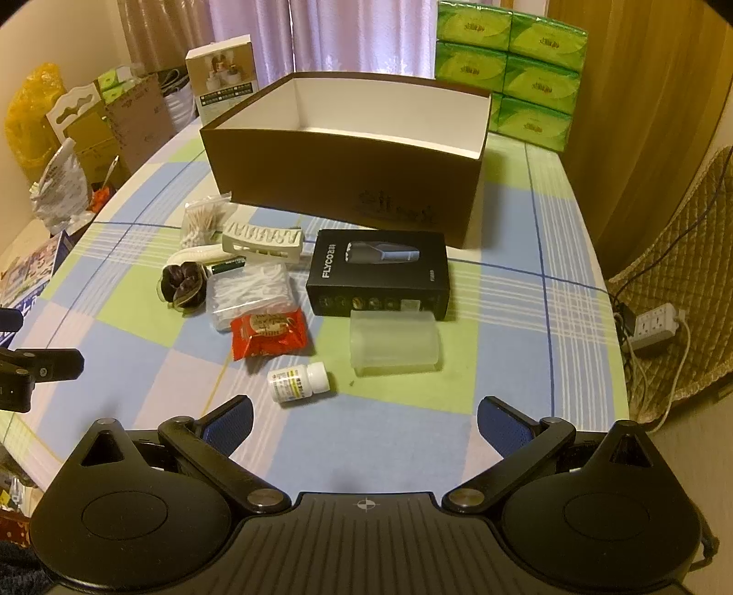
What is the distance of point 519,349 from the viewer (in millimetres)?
299

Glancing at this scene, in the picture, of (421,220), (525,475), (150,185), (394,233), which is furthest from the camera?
(150,185)

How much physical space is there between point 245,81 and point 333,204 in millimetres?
413

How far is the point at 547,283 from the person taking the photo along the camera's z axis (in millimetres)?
344

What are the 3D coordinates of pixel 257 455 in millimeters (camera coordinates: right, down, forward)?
(-87, 111, 251)

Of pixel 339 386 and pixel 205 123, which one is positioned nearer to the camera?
pixel 339 386

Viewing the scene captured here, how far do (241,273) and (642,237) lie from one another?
0.992 metres

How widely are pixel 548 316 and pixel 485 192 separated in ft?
0.682

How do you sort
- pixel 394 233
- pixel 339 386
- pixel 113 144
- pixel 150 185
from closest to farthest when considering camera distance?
pixel 339 386 < pixel 394 233 < pixel 150 185 < pixel 113 144

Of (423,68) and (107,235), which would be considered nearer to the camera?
(107,235)

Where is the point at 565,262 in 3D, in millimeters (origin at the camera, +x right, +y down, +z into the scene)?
(240, -65, 359)

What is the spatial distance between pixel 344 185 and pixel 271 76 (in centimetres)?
139.0

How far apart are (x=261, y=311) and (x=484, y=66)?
21.39 inches

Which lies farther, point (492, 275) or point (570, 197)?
point (570, 197)

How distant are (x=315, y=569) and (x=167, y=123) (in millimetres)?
1670

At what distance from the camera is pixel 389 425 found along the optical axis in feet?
0.870

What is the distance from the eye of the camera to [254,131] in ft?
1.075

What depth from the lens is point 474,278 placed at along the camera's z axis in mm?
350

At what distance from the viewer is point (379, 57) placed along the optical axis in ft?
3.823

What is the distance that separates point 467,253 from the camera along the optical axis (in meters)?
0.370

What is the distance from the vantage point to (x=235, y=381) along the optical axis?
28.9 cm

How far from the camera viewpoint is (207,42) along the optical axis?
42.80 inches

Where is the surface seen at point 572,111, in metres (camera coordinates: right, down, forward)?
(0.356, -0.353, 0.430)
